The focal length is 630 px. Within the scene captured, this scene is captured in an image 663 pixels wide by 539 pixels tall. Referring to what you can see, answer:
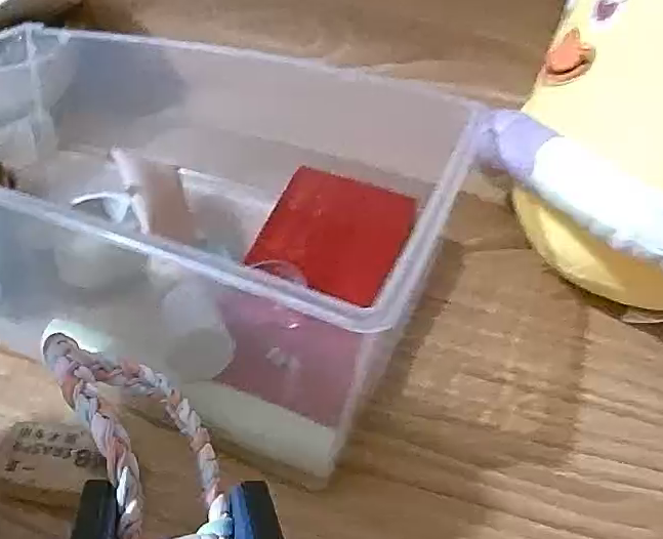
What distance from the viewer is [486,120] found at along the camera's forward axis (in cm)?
24.8

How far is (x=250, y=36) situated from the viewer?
38.3 centimetres

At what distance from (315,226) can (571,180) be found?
0.331ft

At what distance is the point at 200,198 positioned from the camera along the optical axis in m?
0.311

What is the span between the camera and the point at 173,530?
0.537ft

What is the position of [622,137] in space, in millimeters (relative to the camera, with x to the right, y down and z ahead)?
(109, -49, 213)

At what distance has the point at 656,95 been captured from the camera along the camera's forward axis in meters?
0.206

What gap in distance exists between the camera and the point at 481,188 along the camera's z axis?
1.132 feet

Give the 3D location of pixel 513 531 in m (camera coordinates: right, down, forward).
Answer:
(0.060, 0.077, 0.178)

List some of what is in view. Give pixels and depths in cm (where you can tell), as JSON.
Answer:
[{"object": "clear plastic bin", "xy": [396, 306]}, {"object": "brown paper tag", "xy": [48, 459], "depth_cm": 17.4}]

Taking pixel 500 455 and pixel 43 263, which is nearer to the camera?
pixel 43 263

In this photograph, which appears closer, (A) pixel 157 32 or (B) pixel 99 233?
(B) pixel 99 233

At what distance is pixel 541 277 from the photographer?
0.956 ft

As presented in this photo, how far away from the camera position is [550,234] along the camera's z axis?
25.2cm

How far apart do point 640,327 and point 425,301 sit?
4.27 inches

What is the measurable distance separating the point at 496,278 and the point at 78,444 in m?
0.194

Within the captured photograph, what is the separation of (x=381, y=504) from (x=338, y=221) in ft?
0.380
